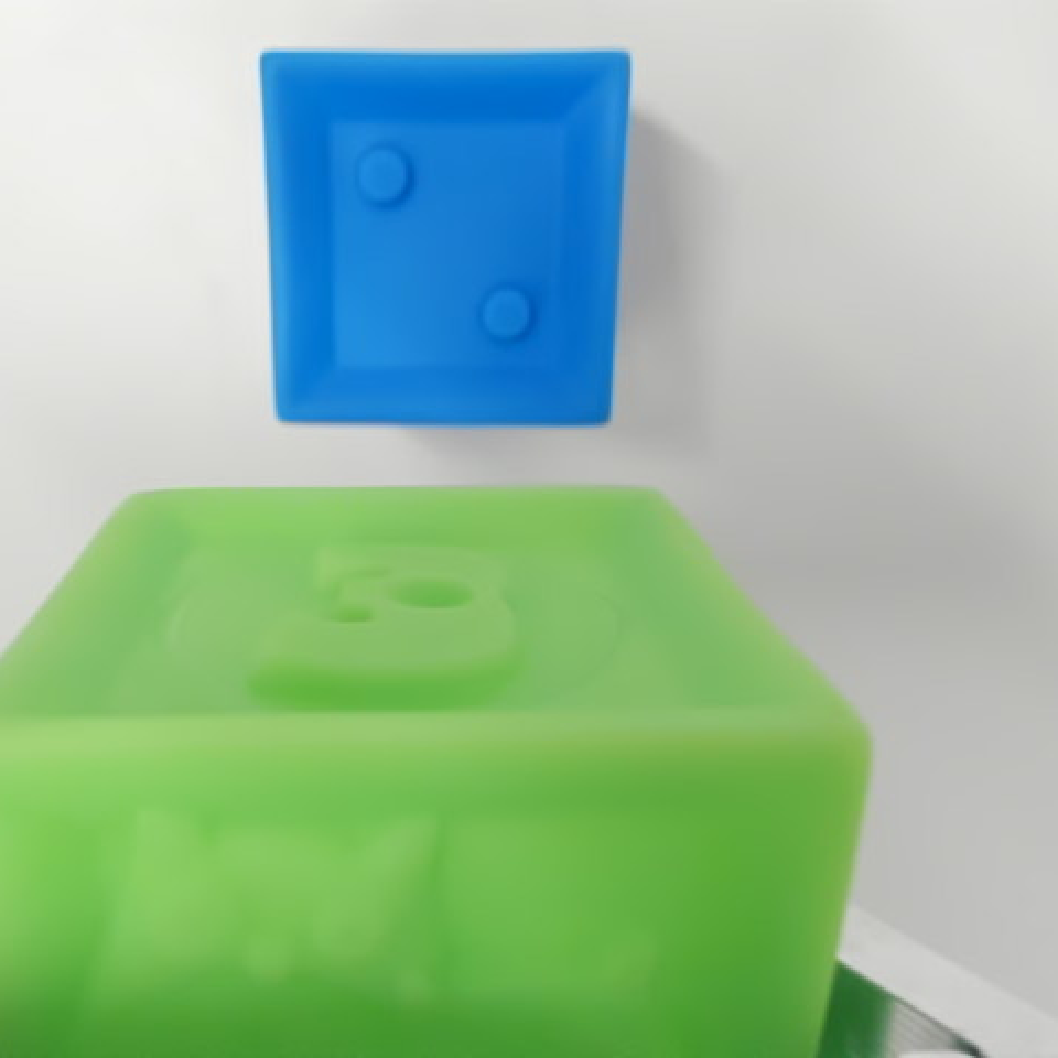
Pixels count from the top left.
Q: left or right: which way should the translucent green cube seen at (340,772) move to be centred horizontally in the shot?
1: right 2: left
A: 1
Q: To place the translucent green cube seen at (340,772) at the smaller-looking blue cube seen at (448,186), would a person move it down or up in the picture?
1: down 2: up
A: 2
Q: Is the smaller-looking blue cube seen at (448,186) too wide to fit between gripper fingers opened all the way to 12 cm?
1: Yes 2: No
A: 2
Q: Is the smaller-looking blue cube seen at (448,186) farther from the camera than the translucent green cube seen at (340,772)? Select farther if so, closer if not.
1: closer 2: farther
A: 2
